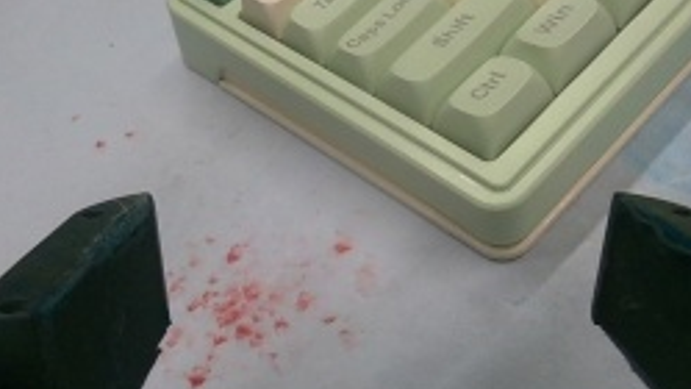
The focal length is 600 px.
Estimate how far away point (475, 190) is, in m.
0.131
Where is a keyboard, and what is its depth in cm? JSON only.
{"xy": [470, 62], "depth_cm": 14.1}
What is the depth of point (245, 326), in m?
0.157
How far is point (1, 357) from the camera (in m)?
0.070
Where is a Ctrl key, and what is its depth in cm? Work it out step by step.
Pixel: (495, 104)
Endpoints: (455, 143), (532, 67)
Apparent size = √((532 - 455)² + (143 - 67)²) = 108 px
True size ≈ 2.3 cm
Distance from the camera = focal length · true size / apparent size = 600 · 2.3 / 108 = 12.8 cm
